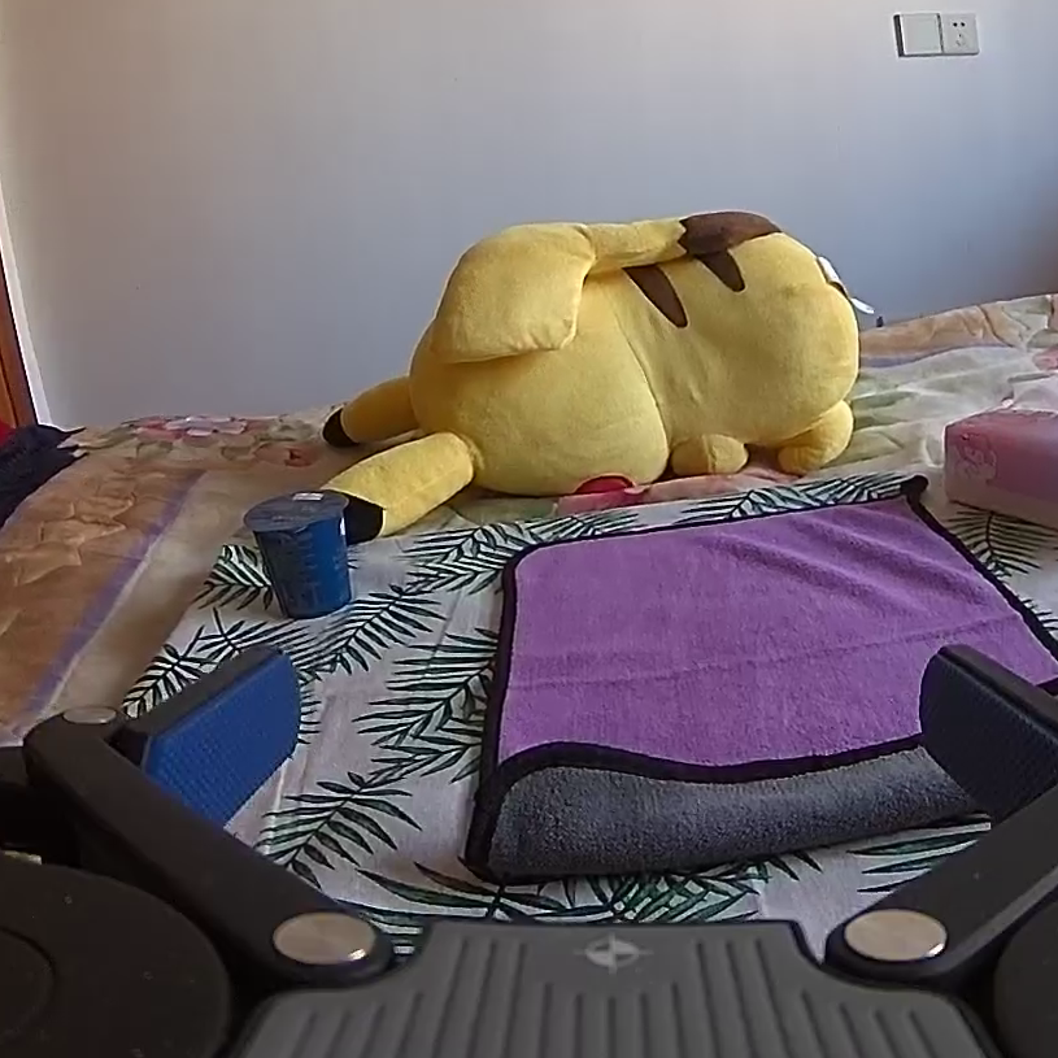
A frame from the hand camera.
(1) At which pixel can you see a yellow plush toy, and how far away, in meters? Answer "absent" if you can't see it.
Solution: (635, 348), 0.80 m
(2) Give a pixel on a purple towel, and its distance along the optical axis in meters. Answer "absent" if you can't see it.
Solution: (738, 636), 0.51 m
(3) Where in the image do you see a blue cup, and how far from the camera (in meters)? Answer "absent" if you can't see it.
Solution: (301, 556), 0.57 m
